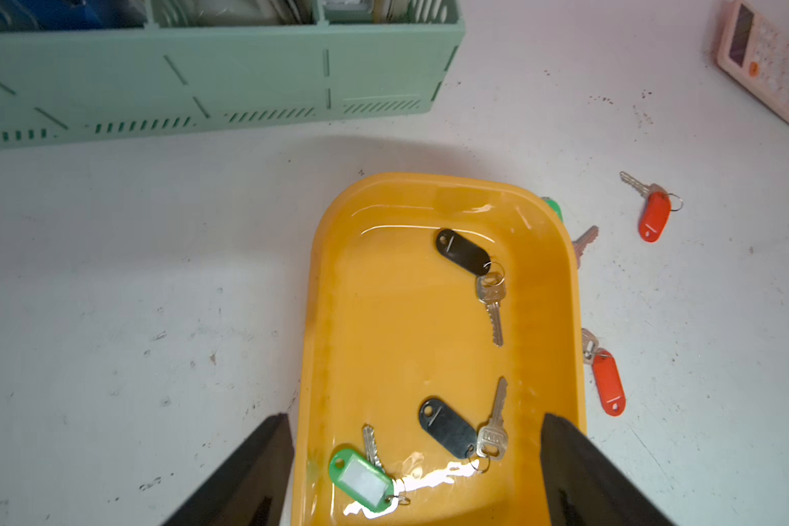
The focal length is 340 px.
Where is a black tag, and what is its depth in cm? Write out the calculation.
Location: (454, 245)
Endpoints: (436, 235), (489, 268)
Size in the image = √((489 - 436)² + (268 - 235)²) = 62 px
Actual size ≈ 4.8 cm
Depth = focal length · actual size / size in the image = 340 · 4.8 / 62 = 26.3 cm
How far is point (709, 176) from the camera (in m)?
0.340
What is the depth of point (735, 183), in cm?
34.6
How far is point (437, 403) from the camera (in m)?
0.245
